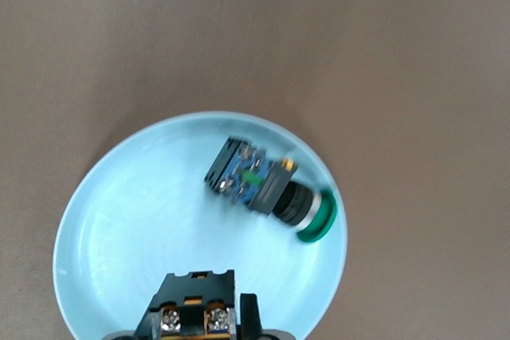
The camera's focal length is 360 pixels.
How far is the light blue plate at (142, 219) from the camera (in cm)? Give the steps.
Physical span ≈ 17.7 cm
Opposite edges: (57, 237), (345, 222)
Span in pixels = √((345 - 57)² + (237 - 222)²) = 288 px
Depth = focal length × physical span / span in pixels = 360 × 17.7 / 288 = 22.1 cm
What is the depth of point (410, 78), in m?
0.253
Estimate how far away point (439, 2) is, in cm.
24.6
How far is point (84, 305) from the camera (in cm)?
22.4
